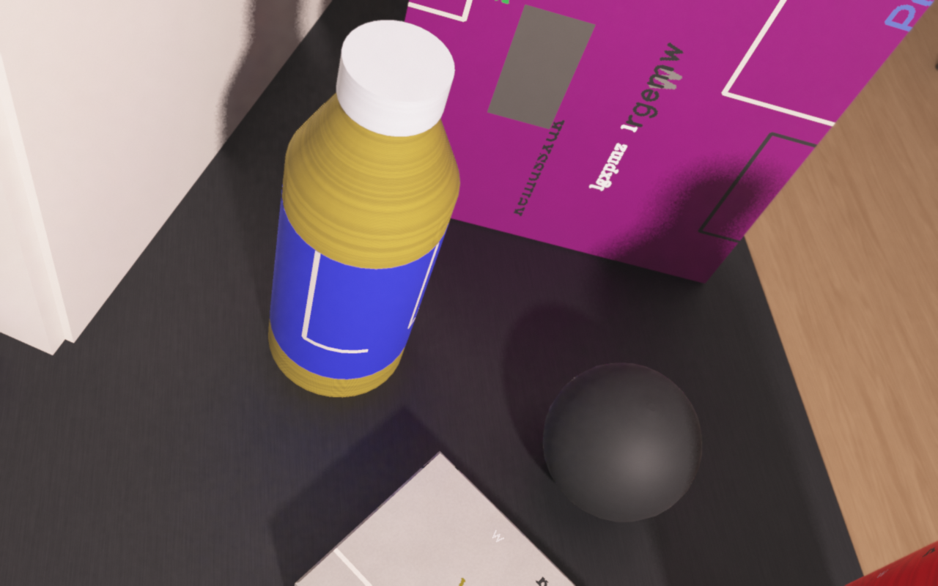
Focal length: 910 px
Tell me the distance between the spot at 190,19 and the bottle at pixel 363,212. Measure in centimeters. No need to be exact. Reply in plain English. The distance separating the spot at 190,19 and the bottle at pixel 363,212 is roughly 11 cm.
Next: the bottle at pixel 363,212 or the spot at 678,90, which is closer to the camera? Reply in plain English. Between the bottle at pixel 363,212 and the spot at 678,90, the lens is nearest to the bottle at pixel 363,212.
Let me know whether the spot at 325,136 is farther from the camera than 11 cm. yes
Is it more than 70 cm from the camera to the spot at 173,195? no
Distance of the spot at 503,160 from the lens? Measure in centimeters. No need to be exact. Reply in plain English. Seen from the camera, the spot at 503,160 lies at a depth of 37 cm.
How much is the distance from the spot at 678,90 to the spot at 325,136? Measure in centimeters. No need to be exact. Reply in plain English. The distance of the spot at 678,90 from the spot at 325,136 is about 14 cm.
distance from camera to the spot at 190,19? Measure in centimeters. No need to be exact. Reply in plain English. The spot at 190,19 sits 31 cm from the camera.
Report the point-to-point distance between the spot at 503,160 and the spot at 603,65. Measure in centimeters. No need to be exact. Reply in plain English. The distance of the spot at 503,160 from the spot at 603,65 is about 6 cm.
